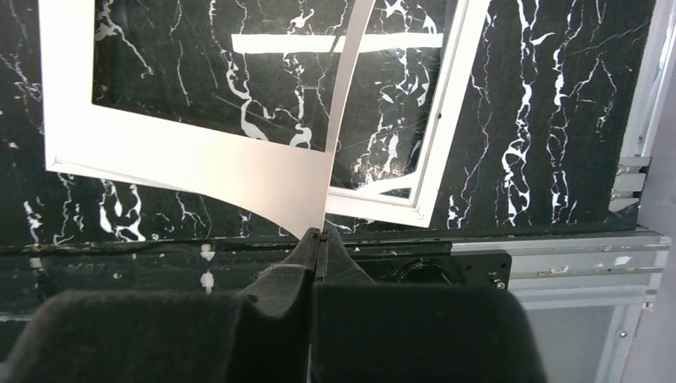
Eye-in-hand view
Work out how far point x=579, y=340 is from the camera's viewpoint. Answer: roughly 42.9 centimetres
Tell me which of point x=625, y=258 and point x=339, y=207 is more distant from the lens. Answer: point x=625, y=258
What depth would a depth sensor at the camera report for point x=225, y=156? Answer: roughly 28.3 centimetres
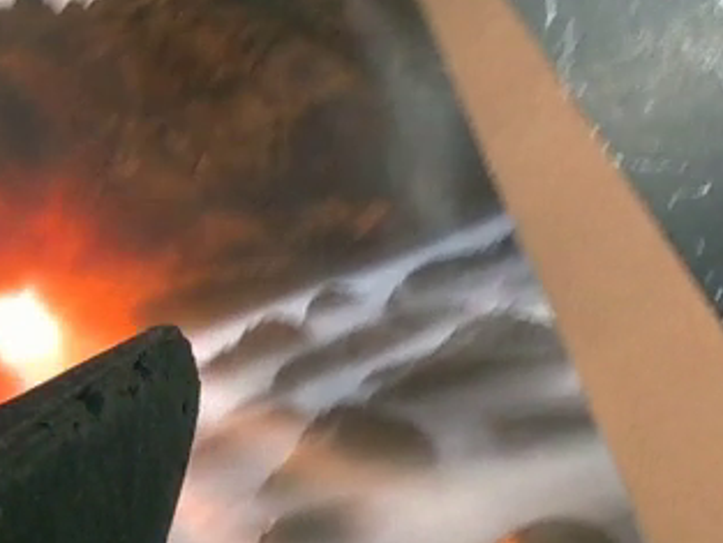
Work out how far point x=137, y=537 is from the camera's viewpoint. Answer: roughly 13.4 centimetres
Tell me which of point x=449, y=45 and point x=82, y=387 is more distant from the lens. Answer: point x=449, y=45
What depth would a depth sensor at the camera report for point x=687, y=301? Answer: roughly 31.2 centimetres
